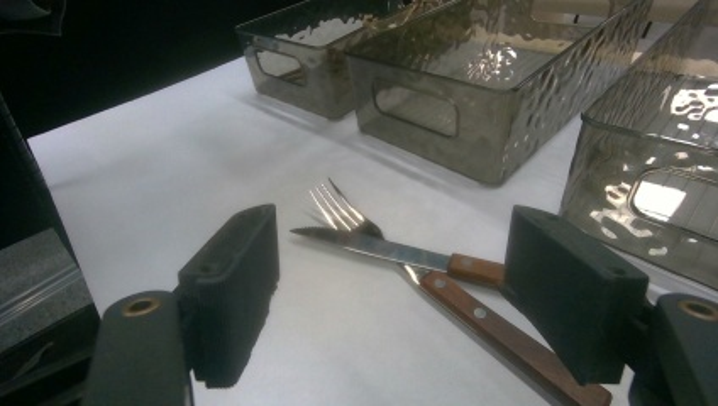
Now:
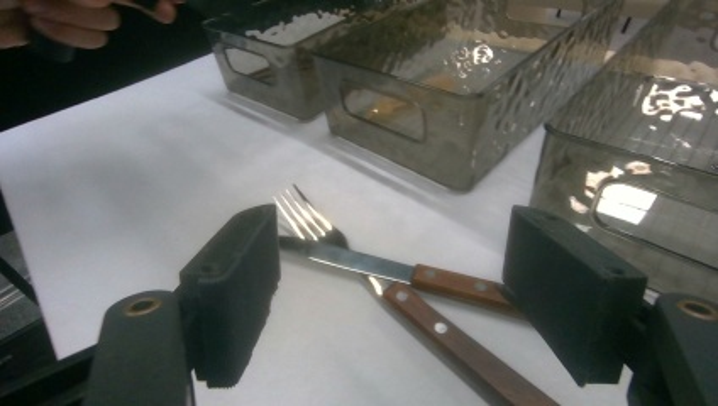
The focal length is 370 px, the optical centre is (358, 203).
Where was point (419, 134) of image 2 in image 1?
[451, 130]
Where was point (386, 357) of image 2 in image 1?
[426, 341]
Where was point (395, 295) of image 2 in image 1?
[432, 282]
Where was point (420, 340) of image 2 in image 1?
[459, 326]
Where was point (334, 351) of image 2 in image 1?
[374, 335]
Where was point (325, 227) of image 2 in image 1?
[358, 219]
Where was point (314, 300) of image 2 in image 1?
[352, 287]
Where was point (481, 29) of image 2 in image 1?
[505, 32]
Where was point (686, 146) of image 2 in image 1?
out of view
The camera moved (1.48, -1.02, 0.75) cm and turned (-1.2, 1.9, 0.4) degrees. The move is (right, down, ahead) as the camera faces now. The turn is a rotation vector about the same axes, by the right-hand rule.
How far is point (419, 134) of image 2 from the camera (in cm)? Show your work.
Same point in image 1: (451, 130)
Lens distortion: small
Without the rotation = (451, 130) rotated by (1.2, -1.9, -0.4) degrees = (438, 122)
Shift in x = 438 - 419 = 19 px
Pixels from centre = 438 - 358 = 80 px
Depth = (focal length · move right - pixels from centre · move ahead) / shift = (370 · 1.48 - 80 · 0.75) / 19 = (547.6 - 60) / 19 = 487.6 / 19 = 25.7 cm
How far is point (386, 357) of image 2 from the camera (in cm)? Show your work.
Same point in image 1: (426, 341)
Lens distortion: small
Without the rotation = (426, 341) rotated by (1.2, -1.9, -0.4) degrees = (414, 331)
Shift in x = 414 - 386 = 28 px
Pixels from centre = 414 - 358 = 56 px
Depth = (focal length · move right - pixels from centre · move ahead) / shift = (370 · 1.48 - 56 · 0.75) / 28 = (547.6 - 42) / 28 = 505.6 / 28 = 18.1 cm
